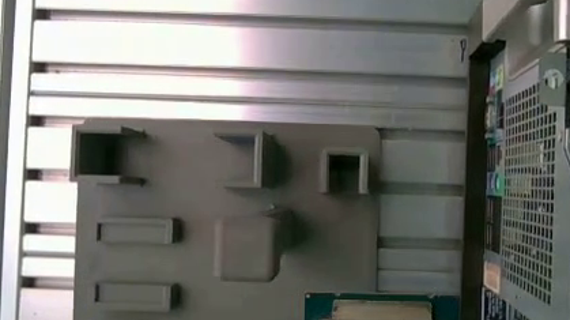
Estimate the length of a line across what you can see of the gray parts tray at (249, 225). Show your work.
Physical size ≈ 21.7 cm
Opposite edges: (76, 261), (375, 270)
Apparent size = √((375 - 76)² + (270 - 261)²) = 299 px
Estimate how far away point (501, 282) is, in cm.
33.4
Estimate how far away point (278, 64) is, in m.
0.40
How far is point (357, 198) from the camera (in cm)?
39.1
